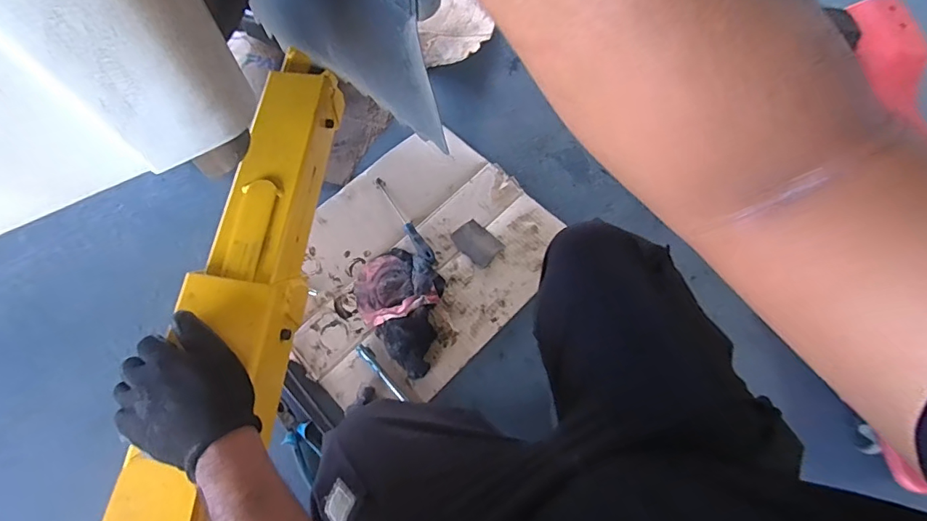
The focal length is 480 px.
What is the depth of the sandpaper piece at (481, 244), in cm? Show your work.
Edges: (459, 227), (495, 259)
Actual size ~ 9.8 cm
Size in the image = sqrt((495 - 459)**2 + (259 - 227)**2) = 48 px
Depth = focal length * actual size / size in the image = 480 * 9.8 / 48 = 98.0 cm
